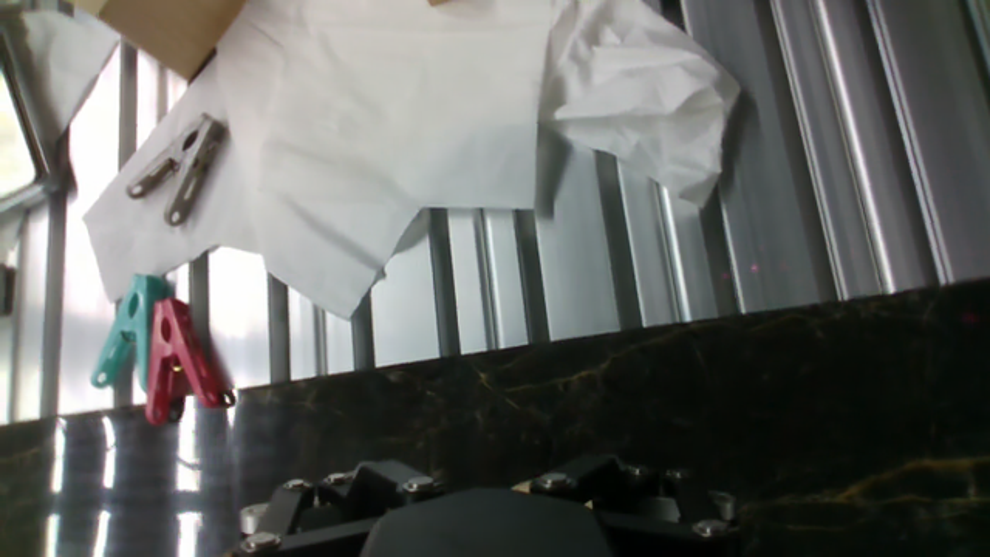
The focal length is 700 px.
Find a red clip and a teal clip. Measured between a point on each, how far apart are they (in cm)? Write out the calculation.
Red clip: pixel (180, 370), depth ≈ 32.7 cm
Teal clip: pixel (149, 291), depth ≈ 33.1 cm
Offset in the image plane ≈ 4.0 cm
Depth offset = 33.1 - 32.7 = 0.4 cm
Distance = √(offset in the image plane² + depth offset²) = √(4.0² + 0.4²) = 4.0 cm
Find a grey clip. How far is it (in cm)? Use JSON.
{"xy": [187, 157], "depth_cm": 33.9}
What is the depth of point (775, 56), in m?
0.311
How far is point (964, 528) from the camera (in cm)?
25.9
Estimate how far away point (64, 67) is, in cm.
38.0
